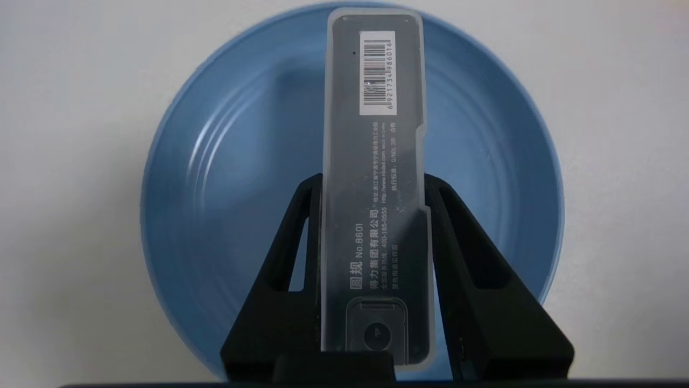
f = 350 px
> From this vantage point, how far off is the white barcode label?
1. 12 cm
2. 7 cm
1.
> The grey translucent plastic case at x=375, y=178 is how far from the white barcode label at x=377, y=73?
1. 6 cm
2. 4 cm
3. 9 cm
2.
